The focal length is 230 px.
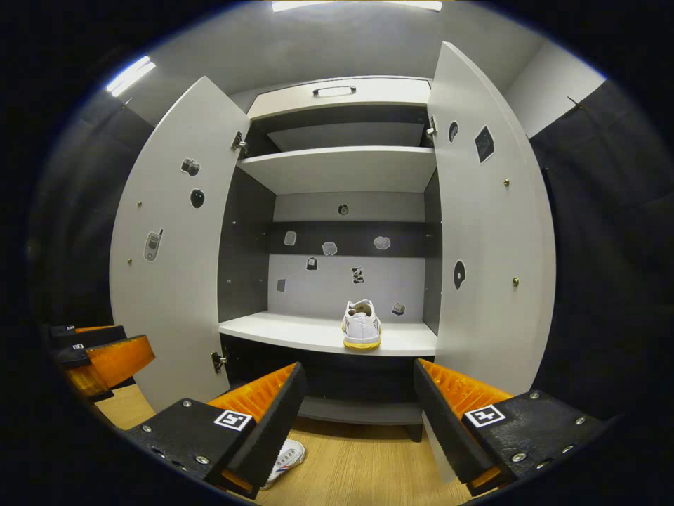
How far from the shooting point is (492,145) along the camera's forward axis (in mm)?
172

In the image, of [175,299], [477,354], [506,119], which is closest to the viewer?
[506,119]

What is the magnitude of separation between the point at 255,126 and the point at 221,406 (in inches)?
29.76

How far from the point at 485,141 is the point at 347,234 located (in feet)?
1.942

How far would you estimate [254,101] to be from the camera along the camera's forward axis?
1.787ft

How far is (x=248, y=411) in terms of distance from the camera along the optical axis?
0.080 meters

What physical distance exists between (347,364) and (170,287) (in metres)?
0.591

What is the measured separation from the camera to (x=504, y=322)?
15.6 centimetres

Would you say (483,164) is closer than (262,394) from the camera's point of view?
No

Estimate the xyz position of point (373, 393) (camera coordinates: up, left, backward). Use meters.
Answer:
(-0.415, -0.087, -0.474)

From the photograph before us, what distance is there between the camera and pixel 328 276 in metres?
0.750

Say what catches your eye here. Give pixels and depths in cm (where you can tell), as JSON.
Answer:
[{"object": "top drawer", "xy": [334, 91], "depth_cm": 49.6}, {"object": "floor shoe", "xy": [285, 459]}]

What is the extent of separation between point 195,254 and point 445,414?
0.482 m

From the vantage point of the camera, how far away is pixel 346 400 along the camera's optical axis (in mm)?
441

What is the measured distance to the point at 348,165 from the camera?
567 millimetres

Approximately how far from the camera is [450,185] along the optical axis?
0.336 meters

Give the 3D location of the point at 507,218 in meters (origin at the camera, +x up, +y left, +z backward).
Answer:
(0.038, -0.159, -0.164)

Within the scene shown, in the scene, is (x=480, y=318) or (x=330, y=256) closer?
(x=480, y=318)
